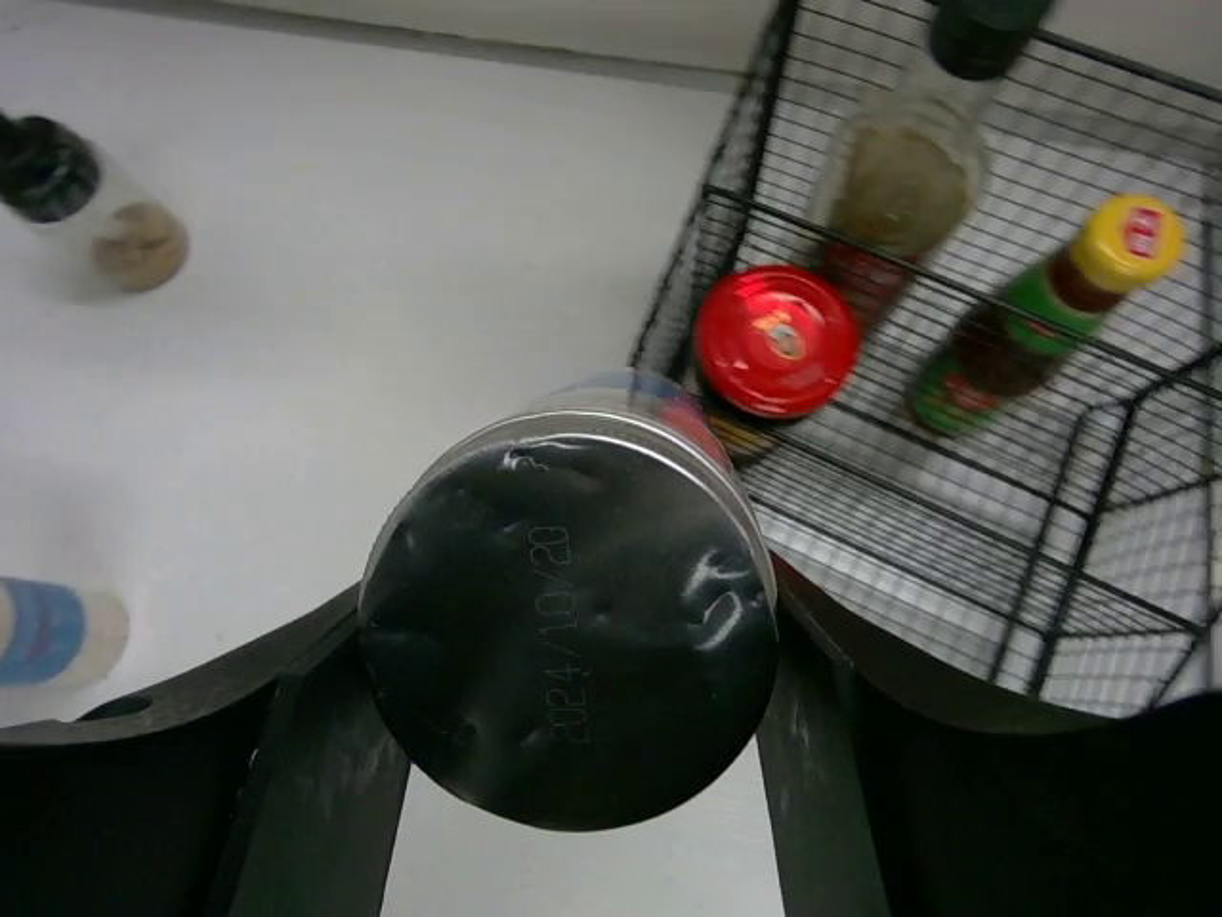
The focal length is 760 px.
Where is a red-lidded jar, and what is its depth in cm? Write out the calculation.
Location: (774, 325)
Edge pixels: (714, 287), (812, 409)
Span in pixels = √((812 - 714)² + (409 - 287)²) = 156 px
True span ≈ 6.5 cm
Distance = focal length × true span / span in pixels = 760 × 6.5 / 156 = 31.7 cm
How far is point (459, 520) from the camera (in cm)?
10.0
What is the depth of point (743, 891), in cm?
41.2
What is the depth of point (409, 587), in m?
0.102
